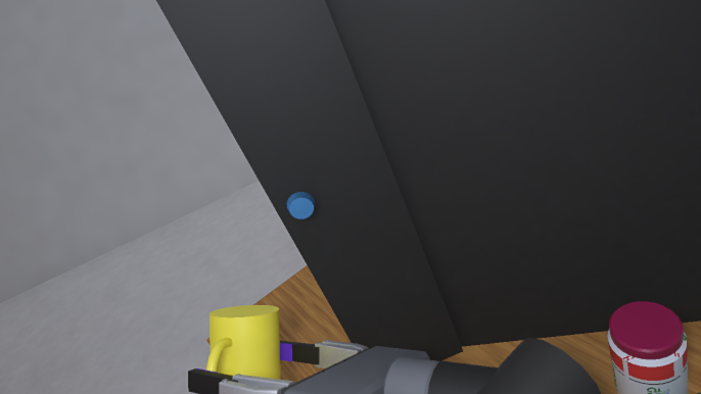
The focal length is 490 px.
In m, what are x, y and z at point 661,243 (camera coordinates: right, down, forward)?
(0.337, 0.050, 0.507)

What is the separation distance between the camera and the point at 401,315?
1.984ft

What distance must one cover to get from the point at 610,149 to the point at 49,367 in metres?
2.535

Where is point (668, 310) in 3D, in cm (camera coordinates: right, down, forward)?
(31.8, 11.4, 46.5)

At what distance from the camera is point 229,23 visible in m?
0.427

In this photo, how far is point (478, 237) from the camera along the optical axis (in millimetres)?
552

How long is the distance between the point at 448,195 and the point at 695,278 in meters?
0.296

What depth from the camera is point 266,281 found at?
7.097ft

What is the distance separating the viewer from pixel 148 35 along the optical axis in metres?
2.669

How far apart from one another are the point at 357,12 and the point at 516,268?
33.9 cm

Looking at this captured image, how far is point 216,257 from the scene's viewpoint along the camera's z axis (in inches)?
98.99

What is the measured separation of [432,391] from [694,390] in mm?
337

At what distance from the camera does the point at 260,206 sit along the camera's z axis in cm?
281.7

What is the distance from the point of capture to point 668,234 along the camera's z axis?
0.499 m

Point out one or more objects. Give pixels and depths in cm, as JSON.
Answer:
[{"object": "mug", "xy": [243, 346], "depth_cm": 48.9}, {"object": "jar", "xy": [649, 357], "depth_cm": 44.4}]
